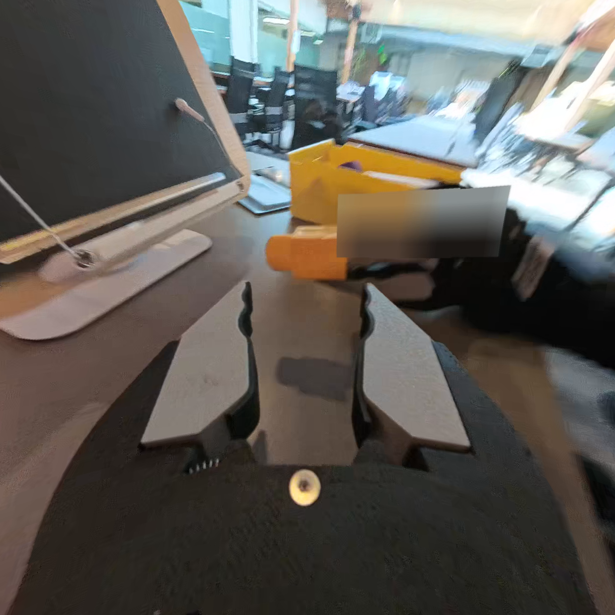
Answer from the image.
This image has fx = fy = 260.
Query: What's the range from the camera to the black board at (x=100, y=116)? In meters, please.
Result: 0.192
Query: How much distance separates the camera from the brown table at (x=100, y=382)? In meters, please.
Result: 0.196
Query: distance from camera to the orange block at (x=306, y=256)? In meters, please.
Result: 0.179
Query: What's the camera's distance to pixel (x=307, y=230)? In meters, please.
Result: 0.185
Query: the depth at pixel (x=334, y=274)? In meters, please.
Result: 0.185
